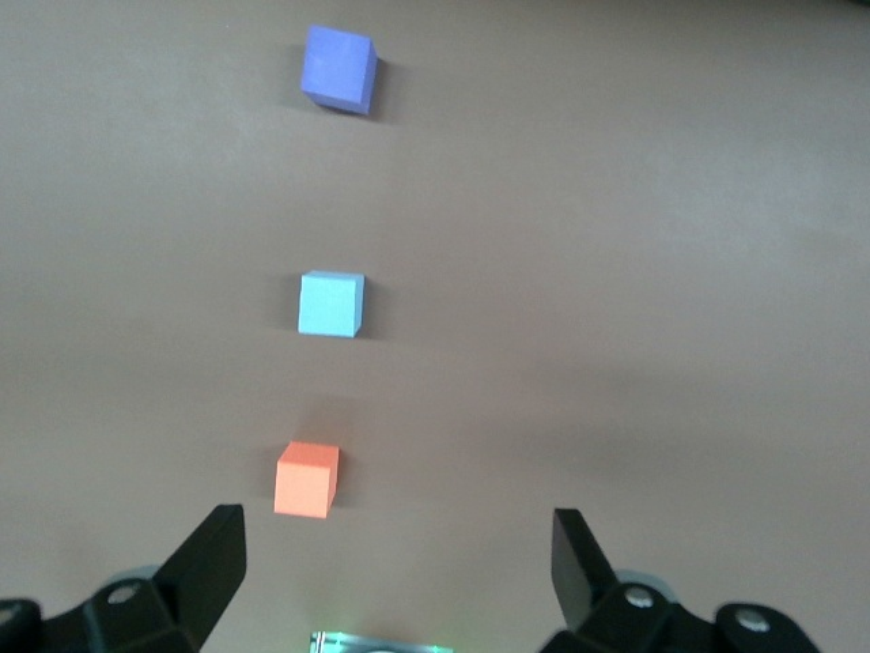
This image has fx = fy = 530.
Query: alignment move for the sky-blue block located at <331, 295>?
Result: 3.8 inches to the left and 1.9 inches up.
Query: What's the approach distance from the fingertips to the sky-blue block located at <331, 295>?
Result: 15.4 inches.
